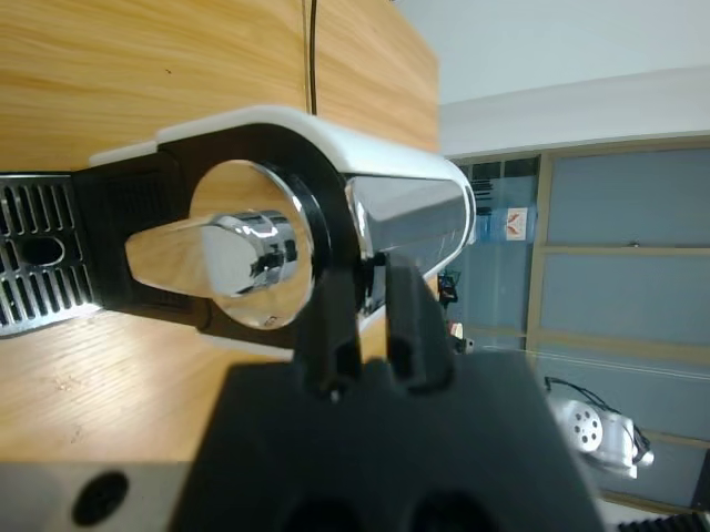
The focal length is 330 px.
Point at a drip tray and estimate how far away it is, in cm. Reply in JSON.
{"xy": [46, 268], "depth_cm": 17.9}
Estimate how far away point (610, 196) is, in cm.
168.8
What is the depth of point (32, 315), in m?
0.175
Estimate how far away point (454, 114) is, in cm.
169.0
